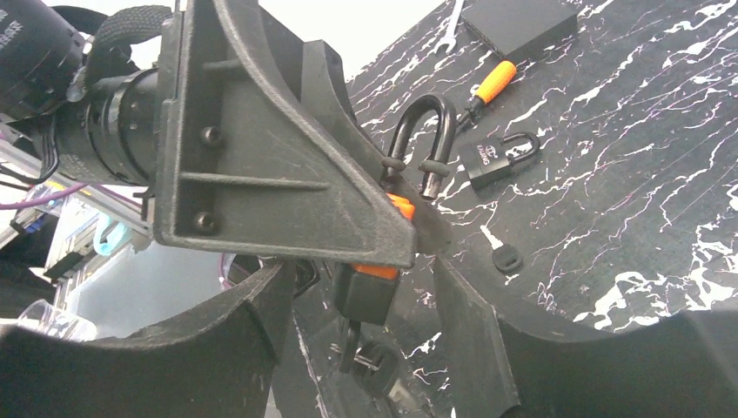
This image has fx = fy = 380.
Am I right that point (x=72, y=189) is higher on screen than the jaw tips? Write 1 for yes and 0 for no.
1
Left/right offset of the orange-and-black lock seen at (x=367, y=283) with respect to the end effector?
right by 7 millimeters
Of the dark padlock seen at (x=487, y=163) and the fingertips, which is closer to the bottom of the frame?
the fingertips
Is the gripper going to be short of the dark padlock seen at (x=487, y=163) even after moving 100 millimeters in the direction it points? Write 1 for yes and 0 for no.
1
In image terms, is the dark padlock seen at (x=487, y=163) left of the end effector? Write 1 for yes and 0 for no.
0
